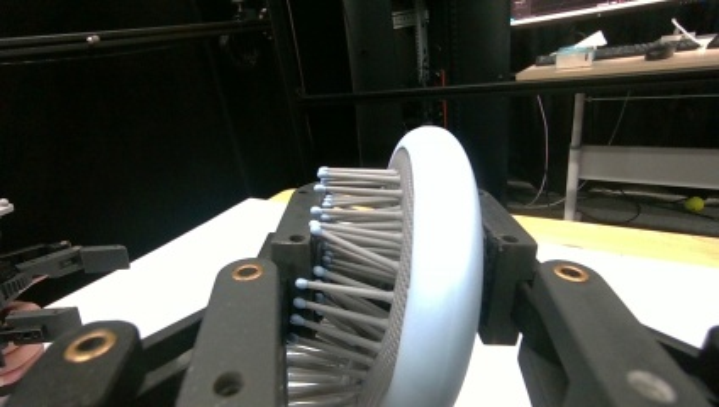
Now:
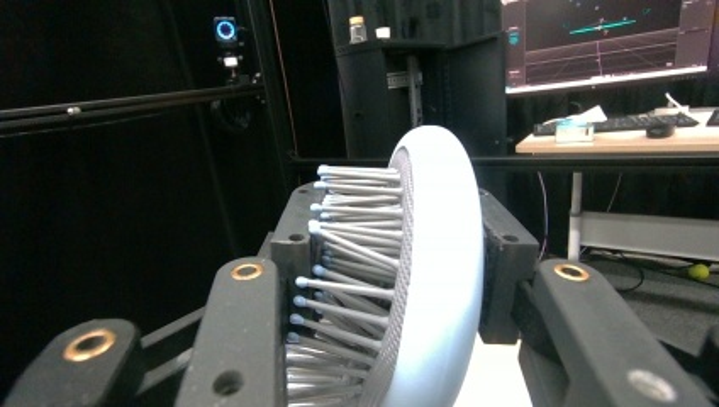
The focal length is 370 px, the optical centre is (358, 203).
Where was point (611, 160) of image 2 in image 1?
[605, 78]
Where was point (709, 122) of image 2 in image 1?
[710, 45]
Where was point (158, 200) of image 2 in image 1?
[174, 133]
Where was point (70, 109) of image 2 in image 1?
[89, 38]
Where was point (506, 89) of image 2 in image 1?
[511, 21]
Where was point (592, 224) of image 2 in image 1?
[592, 158]
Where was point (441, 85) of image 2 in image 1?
[448, 23]
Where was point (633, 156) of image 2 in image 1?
[627, 74]
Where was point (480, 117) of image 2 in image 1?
[485, 52]
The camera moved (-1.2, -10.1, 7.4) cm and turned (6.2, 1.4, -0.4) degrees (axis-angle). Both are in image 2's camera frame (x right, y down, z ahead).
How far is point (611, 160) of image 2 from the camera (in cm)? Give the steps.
Match in image 1: (605, 78)
Lens distortion: small
Without the rotation = (605, 78) rotated by (-6.2, -1.4, 0.4) degrees = (586, 124)
Parallax in y = 124 - 160 = -36 px
Pixels from centre = 124 - 203 = -79 px
Depth = (focal length * move down - pixels from centre * move ahead) / parallax = (370 * (-10.1) - (-79) * 7.4) / (-36) = (-3737 - (-584.6)) / (-36) = -3152.4 / (-36) = 87.6 cm
